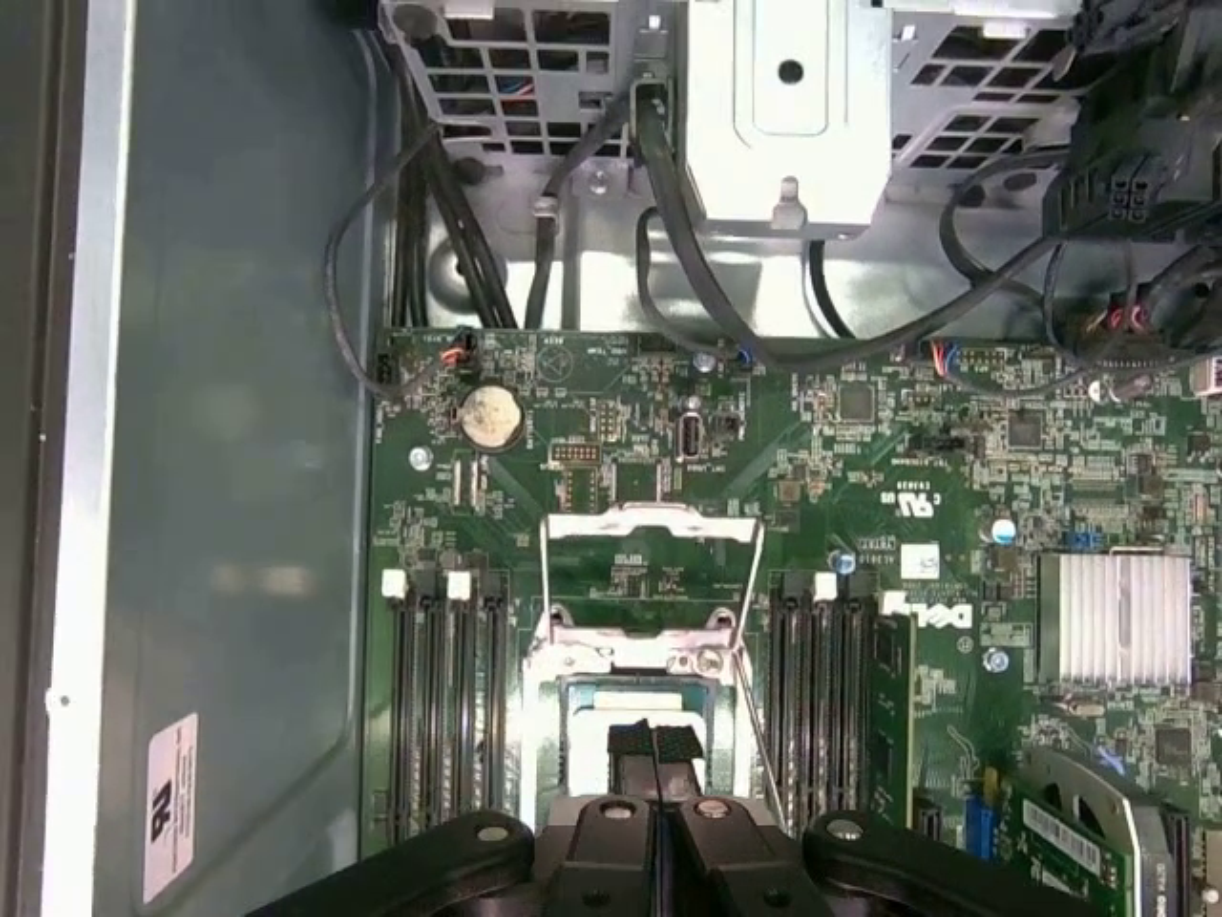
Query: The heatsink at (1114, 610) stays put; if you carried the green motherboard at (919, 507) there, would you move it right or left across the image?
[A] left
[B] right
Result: B
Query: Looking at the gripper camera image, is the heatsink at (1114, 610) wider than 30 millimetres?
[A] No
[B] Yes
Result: B
